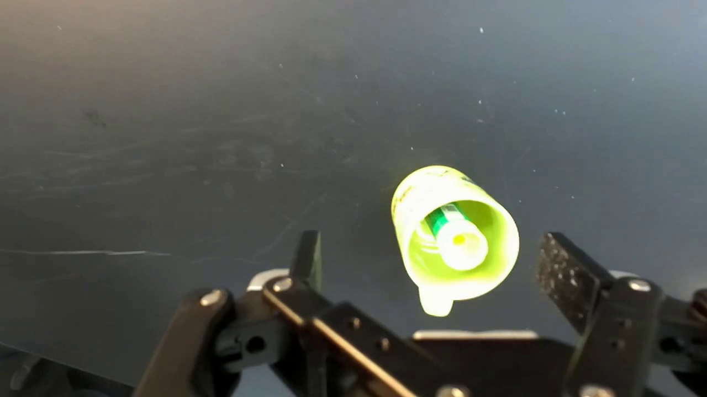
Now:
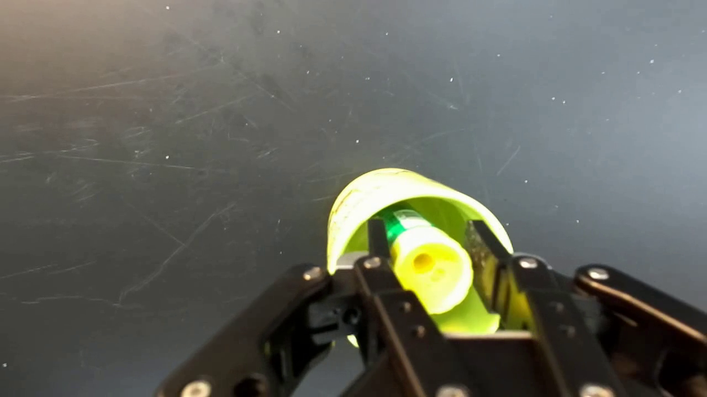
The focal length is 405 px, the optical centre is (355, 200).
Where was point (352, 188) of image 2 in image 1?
[410, 184]
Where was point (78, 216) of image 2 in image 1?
[226, 206]
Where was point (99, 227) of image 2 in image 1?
[239, 212]
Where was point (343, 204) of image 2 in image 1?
[405, 197]
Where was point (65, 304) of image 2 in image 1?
[219, 262]
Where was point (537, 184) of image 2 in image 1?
[543, 173]
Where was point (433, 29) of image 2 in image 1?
[466, 67]
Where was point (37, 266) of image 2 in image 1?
[200, 238]
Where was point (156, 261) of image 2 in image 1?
[276, 233]
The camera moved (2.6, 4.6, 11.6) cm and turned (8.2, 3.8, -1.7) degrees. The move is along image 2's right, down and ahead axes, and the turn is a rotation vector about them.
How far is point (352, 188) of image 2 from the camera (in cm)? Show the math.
Match in image 1: (410, 184)
Lens distortion: small
Corrected for the turn = (410, 184) rotated by (-8.2, -3.8, 1.7) degrees = (383, 243)
Parallax in y = 243 - 188 = 55 px
Pixels from centre = 243 - 200 = 43 px
Depth = (focal length * move down - pixels from centre * move ahead) / parallax = (405 * 4.6 - 43 * 11.6) / 55 = (1863 - 498.8) / 55 = 1364.2 / 55 = 24.8 cm
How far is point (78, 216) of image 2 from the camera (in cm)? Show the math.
Match in image 1: (226, 206)
Lens distortion: small
Corrected for the turn = (226, 206) rotated by (-8.2, -3.8, 1.7) degrees = (193, 261)
Parallax in x = 193 - 78 = 115 px
Pixels from centre = 193 - 355 = -162 px
Depth = (focal length * move right - pixels from centre * move ahead) / parallax = (405 * 2.6 - (-162) * 11.6) / 115 = (1053 - (-1879.2)) / 115 = 2932.2 / 115 = 25.5 cm
